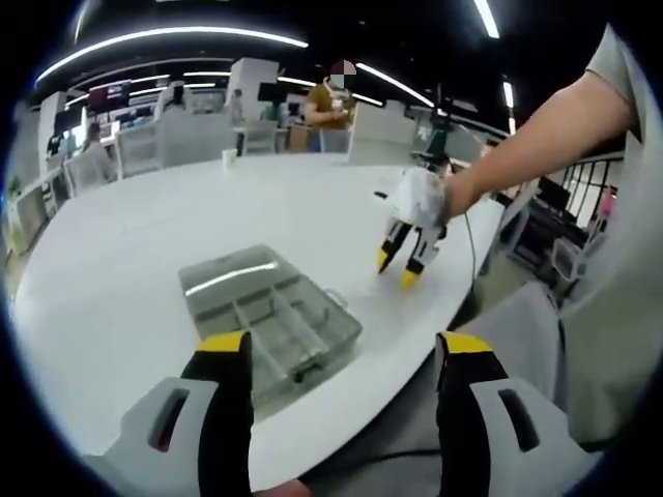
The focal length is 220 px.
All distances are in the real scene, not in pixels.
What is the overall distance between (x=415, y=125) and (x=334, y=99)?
693 millimetres

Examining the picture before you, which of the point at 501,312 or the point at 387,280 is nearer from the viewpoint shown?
the point at 501,312

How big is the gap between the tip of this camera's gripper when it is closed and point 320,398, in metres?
0.143

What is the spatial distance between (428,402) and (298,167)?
3.306 ft

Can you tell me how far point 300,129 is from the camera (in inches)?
150.56

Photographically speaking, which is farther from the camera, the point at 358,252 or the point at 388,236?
the point at 358,252

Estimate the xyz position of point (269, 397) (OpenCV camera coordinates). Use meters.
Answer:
(-0.073, 0.159, 0.175)

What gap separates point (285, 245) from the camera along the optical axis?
43.0 centimetres

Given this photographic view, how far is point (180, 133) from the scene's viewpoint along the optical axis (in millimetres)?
841

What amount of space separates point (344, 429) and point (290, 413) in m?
0.059

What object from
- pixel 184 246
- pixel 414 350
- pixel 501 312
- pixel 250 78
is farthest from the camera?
pixel 250 78

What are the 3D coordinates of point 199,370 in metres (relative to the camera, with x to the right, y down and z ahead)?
(-0.059, 0.053, 0.065)

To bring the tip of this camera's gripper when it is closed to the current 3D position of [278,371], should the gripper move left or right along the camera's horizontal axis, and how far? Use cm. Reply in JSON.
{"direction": "left", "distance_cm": 5.6}

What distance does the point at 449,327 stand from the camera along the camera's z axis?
31.8 centimetres

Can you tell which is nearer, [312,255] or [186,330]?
[186,330]

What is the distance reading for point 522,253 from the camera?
2.162m

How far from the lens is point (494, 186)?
0.874 ft

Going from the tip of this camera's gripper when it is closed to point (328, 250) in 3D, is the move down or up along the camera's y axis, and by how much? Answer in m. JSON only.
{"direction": "up", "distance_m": 0.033}

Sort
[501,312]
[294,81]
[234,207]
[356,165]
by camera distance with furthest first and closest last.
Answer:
[294,81] → [356,165] → [234,207] → [501,312]

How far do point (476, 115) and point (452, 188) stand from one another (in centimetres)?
505.6

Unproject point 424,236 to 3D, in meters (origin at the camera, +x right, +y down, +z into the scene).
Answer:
(0.124, -0.007, 0.312)

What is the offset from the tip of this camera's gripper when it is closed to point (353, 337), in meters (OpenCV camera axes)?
(0.017, 0.056, 0.105)

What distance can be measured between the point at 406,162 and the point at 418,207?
154.8cm

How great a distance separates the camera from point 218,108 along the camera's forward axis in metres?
3.638

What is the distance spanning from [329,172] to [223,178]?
1.581ft

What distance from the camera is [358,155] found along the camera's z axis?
121.8cm

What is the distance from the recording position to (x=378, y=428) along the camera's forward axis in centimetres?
18.4
